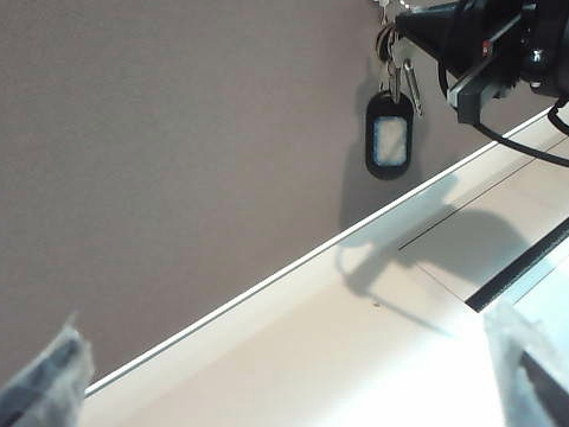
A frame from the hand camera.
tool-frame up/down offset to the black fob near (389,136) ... 13 centimeters down
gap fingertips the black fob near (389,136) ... 35 centimeters
